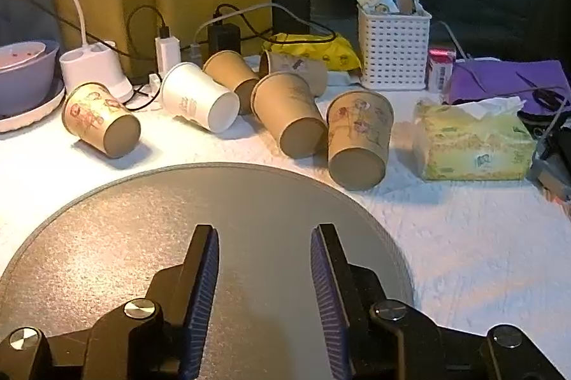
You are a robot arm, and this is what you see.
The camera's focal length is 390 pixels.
Operator: With 12 o'clock as straight ahead, which is closer to the direction of the purple bowl located at column 12, row 91 for a viewer at the camera looking where it looks: 9 o'clock or 3 o'clock?
Robot: 9 o'clock
Operator: From this camera angle, which side of the tan paper cup located at column 281, row 99 should you search to find the brown paper cup located at column 93, row 116: left or right?
Robot: left
